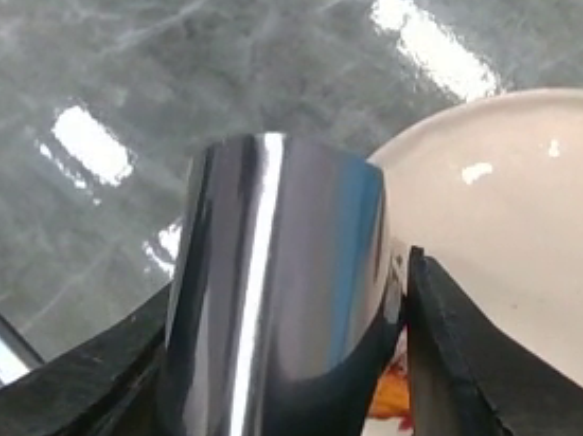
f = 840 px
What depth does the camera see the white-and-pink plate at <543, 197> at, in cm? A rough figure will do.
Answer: 32
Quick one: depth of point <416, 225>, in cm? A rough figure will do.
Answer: 33
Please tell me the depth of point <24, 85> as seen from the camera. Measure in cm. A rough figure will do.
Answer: 36
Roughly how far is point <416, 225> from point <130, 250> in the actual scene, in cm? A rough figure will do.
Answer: 12
